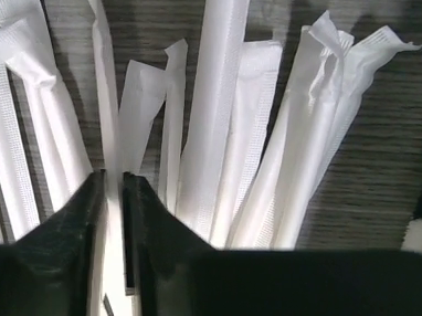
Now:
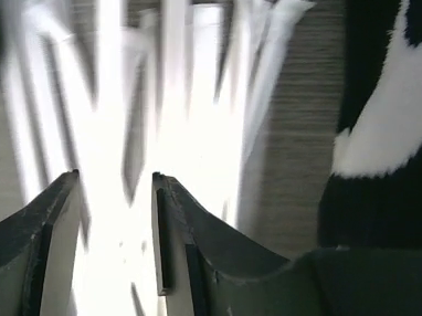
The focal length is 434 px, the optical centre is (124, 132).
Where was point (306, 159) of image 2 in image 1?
[365, 240]
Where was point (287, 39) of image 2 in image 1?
[368, 91]
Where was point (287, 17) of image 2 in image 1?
[375, 61]
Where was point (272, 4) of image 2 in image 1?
[353, 42]
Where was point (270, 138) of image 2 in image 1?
[321, 214]
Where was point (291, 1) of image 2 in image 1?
[384, 40]
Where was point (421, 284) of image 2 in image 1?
on the gripper
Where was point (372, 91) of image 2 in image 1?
out of view
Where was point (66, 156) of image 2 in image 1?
hidden
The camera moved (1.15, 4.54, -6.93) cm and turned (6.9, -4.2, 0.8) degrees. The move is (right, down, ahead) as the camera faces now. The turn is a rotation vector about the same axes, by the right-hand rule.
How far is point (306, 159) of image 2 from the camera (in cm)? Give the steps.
Match in image 1: (365, 240)
Lens distortion: small
Without the rotation = (365, 240) rotated by (-6.9, 4.2, -0.8) degrees = (421, 300)
Shift in y = 300 − 159 = 141 px
Pixels from centre = 300 − 132 = 168 px
Depth = (focal length × move down − pixels from centre × move ahead) / shift = (434 × 4.54 − 168 × (-6.93)) / 141 = (1970.36 − (-1164.24)) / 141 = 3134.6 / 141 = 22.2 cm
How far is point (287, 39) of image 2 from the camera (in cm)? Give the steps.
Match in image 1: (368, 91)
Lens distortion: small
Without the rotation = (368, 91) rotated by (-6.9, 4.2, -0.8) degrees = (410, 139)
Shift in x = 410 − 287 = 123 px
Pixels from centre = 410 − 124 = 286 px
Depth = (focal length × move right − pixels from centre × move ahead) / shift = (434 × 1.15 − 286 × (-6.93)) / 123 = (499.1 − (-1981.98)) / 123 = 2481.08 / 123 = 20.2 cm
